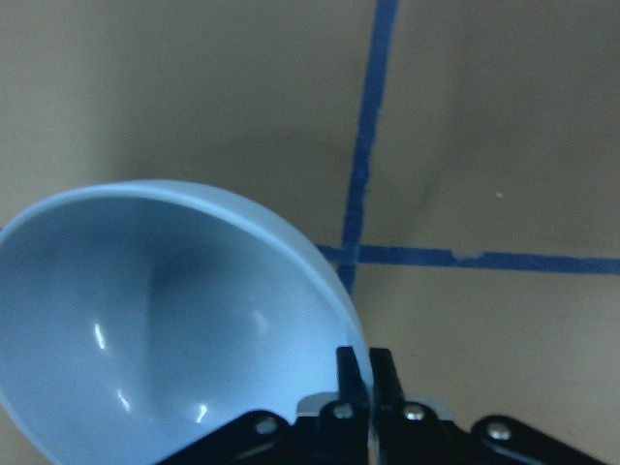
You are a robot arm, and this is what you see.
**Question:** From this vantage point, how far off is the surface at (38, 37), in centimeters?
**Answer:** 20.5

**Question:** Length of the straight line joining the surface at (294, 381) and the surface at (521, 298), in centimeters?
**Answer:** 14.1

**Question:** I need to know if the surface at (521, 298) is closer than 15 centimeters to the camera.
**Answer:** no

